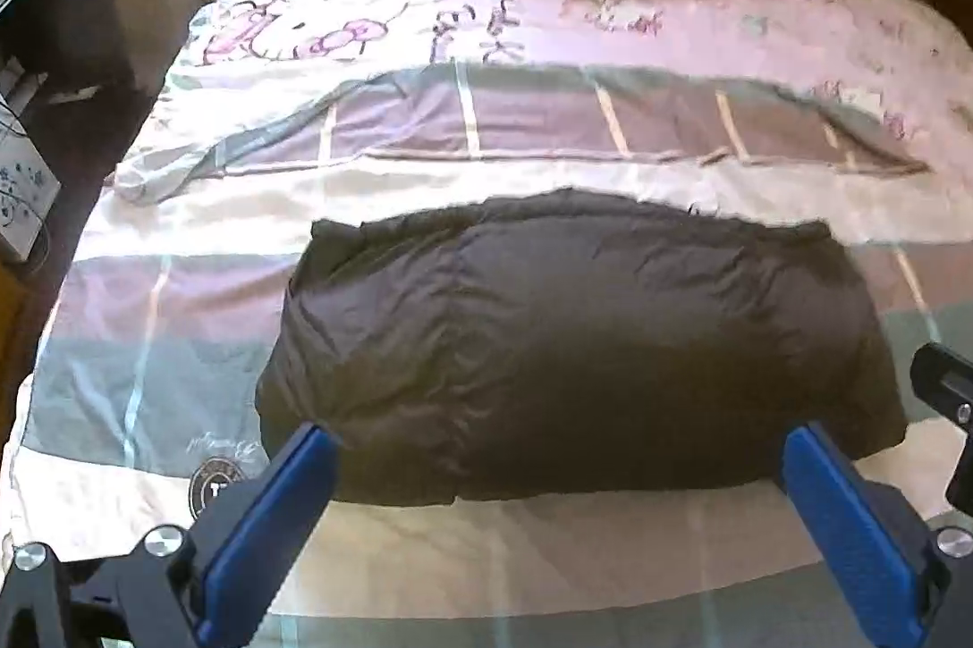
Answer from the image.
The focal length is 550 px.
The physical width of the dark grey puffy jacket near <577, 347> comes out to 292mm.
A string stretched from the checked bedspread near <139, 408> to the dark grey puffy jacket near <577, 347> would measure 503mm.
